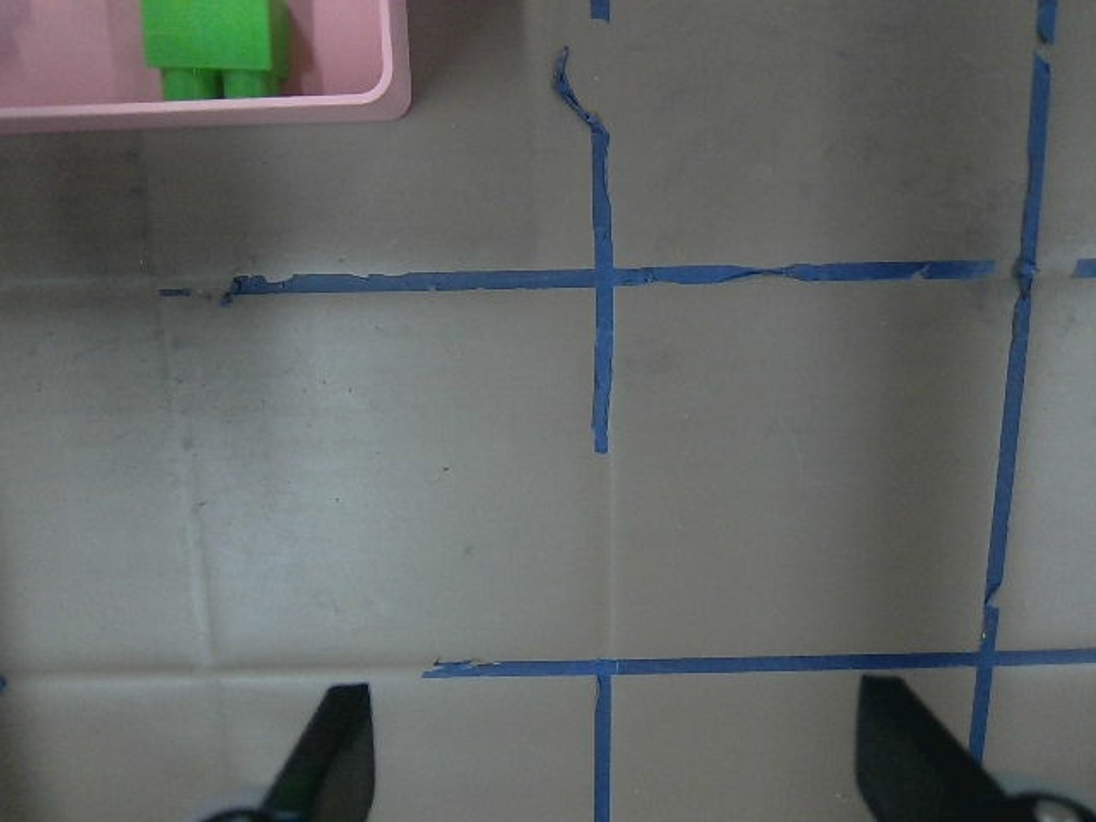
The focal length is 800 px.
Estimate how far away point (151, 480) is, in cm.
47.4
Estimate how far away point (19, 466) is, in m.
0.47
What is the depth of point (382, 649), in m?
0.50
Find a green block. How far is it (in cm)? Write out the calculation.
Location: (208, 48)
Opposite edges: (144, 50), (288, 50)
Size in the image = 288 - 144 = 144 px
Real size ~ 6.9 cm
Depth = focal length * real size / size in the image = 800 * 6.9 / 144 = 38.3 cm
